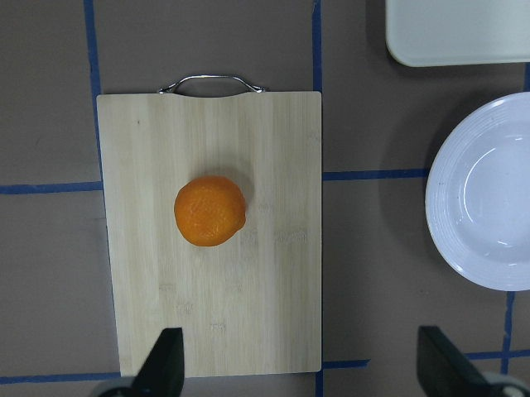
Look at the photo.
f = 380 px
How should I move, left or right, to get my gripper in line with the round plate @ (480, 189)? My answer: right.
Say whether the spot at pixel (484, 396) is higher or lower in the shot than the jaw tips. In the shot, the spot at pixel (484, 396) appears lower than the jaw tips.
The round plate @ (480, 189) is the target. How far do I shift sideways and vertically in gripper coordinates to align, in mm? Move the gripper 237 millimeters right and 39 millimeters up.
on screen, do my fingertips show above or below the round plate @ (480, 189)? The fingertips appear below the round plate @ (480, 189) in the picture.
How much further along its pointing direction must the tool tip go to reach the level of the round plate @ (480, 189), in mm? 291 millimeters ahead.
